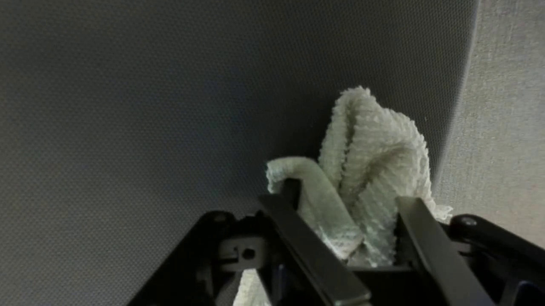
Q1. What distance separates the towel near (383,148) from the point at (116,230), in metres? Tell me briefly.
A1. approx 0.124m

Q2. What distance separates the point at (400,200) from the point at (439,42), in metres? Tell me briefly.
A2. approx 0.095m

Q3. What distance separates the point at (254,240) from the point at (113,118), in metres? Tell me briefly.
A3. approx 0.074m

Q4. What distance separates the point at (411,212) from the point at (135,123), in metres? Tell me briefly.
A4. approx 0.115m

Q5. Range to the towel near (383,148), in metres? Tell me briefly.
A5. Around 0.133m.

Q6. what is distance of the point at (135,123) to the camera
Answer in metres. Tell me briefly.
A6. Its depth is about 0.129m.

